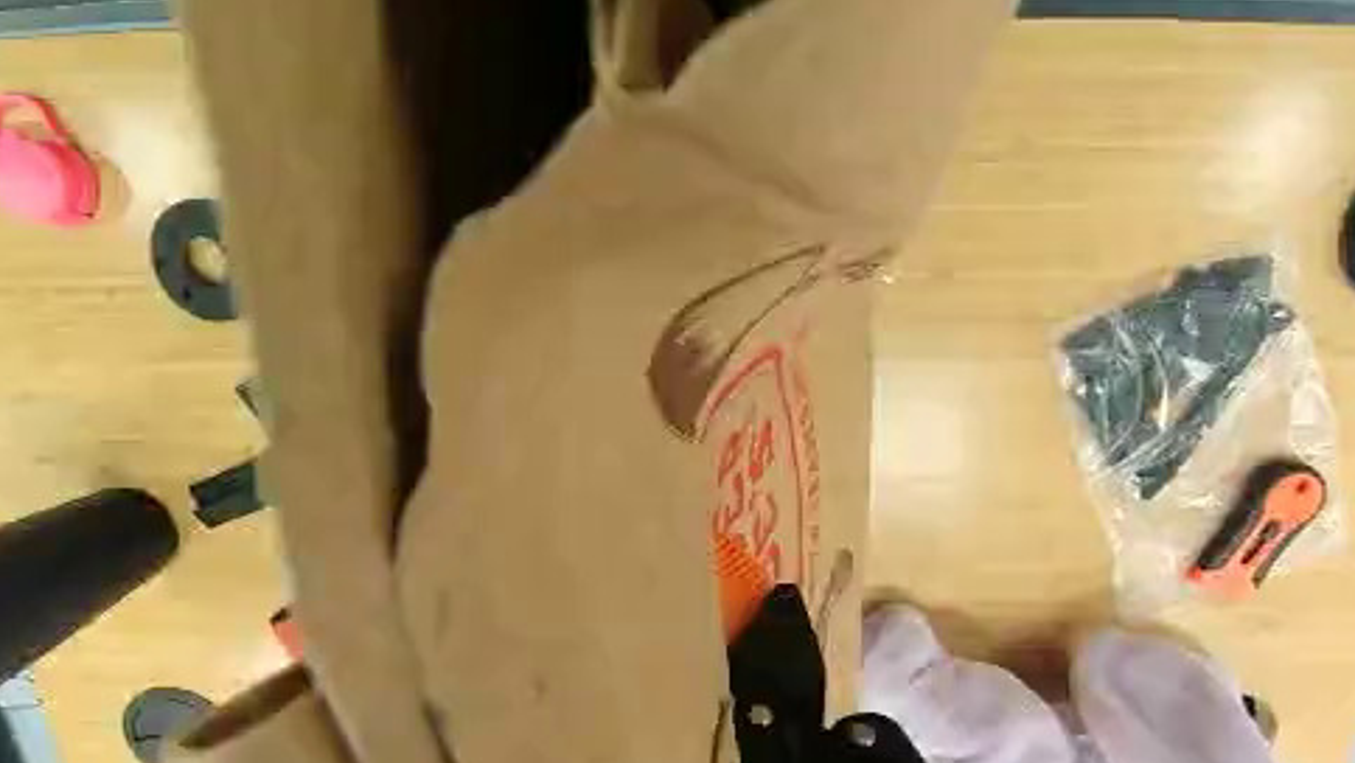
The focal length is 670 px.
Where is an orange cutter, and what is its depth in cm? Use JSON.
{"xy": [1258, 525], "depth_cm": 45.2}
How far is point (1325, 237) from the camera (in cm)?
41.1
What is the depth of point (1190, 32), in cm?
38.0
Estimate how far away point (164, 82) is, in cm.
39.5
